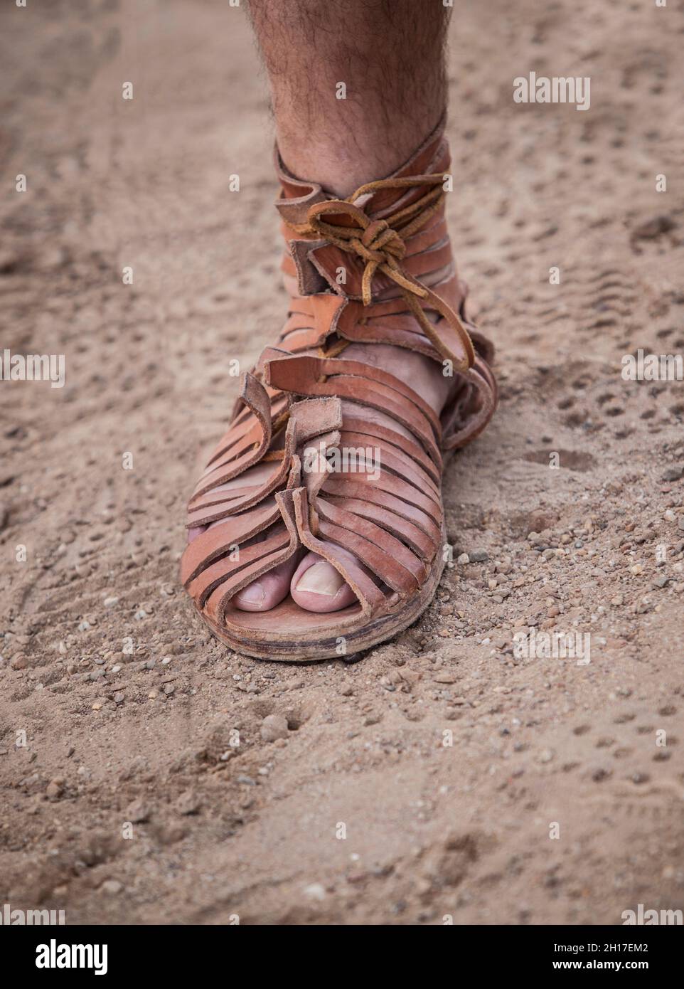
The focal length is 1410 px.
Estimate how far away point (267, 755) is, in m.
0.55
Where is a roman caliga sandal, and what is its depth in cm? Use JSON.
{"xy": [323, 416], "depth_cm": 60.2}
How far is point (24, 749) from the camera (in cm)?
57.4
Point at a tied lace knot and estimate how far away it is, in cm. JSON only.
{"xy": [389, 248], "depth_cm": 61.7}
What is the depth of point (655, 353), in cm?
73.3
